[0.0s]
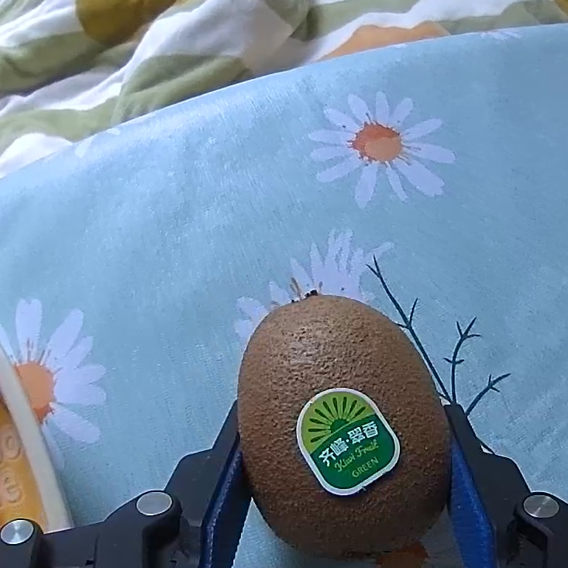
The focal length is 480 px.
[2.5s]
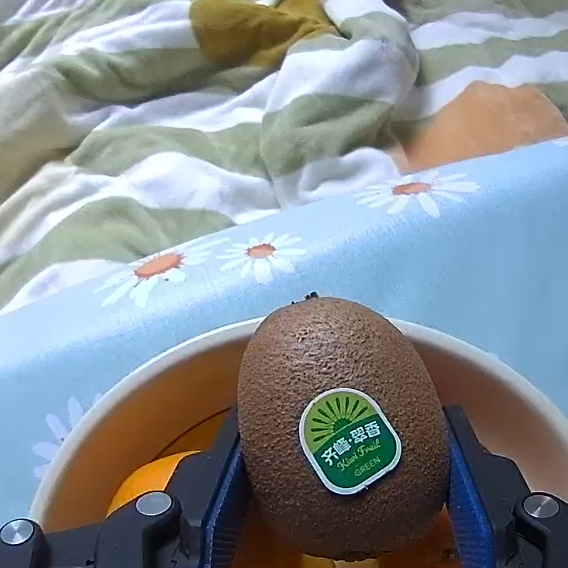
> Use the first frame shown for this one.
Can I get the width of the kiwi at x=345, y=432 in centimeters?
4.4 cm
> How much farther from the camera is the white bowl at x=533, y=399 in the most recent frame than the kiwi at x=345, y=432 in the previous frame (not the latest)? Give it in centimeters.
5.9 cm
